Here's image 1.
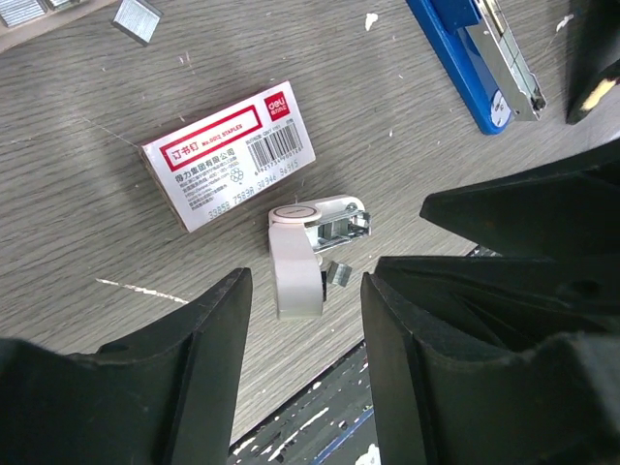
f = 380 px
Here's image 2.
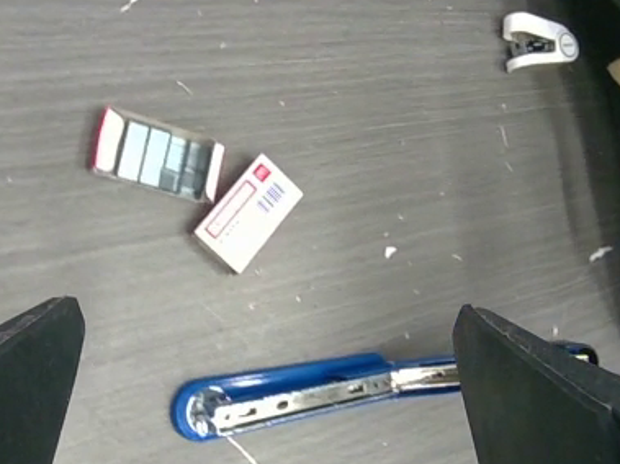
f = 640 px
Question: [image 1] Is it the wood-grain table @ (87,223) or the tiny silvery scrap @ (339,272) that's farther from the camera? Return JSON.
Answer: {"result": "tiny silvery scrap"}

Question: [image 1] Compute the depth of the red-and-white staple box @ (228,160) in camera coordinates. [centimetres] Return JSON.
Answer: {"result_cm": 15.5}

